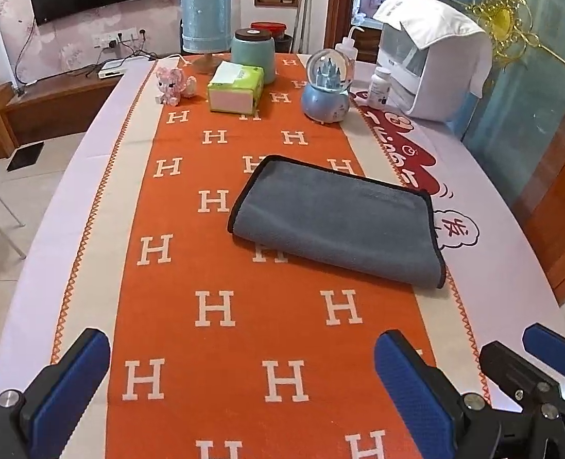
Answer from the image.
* **the surface at (x=76, y=157) camera distance:** 52 cm
* **the surface at (x=90, y=48) vs the surface at (x=135, y=220) depth delta:** 130 cm
* **line length the surface at (x=90, y=48) to the surface at (x=274, y=329):** 242 cm
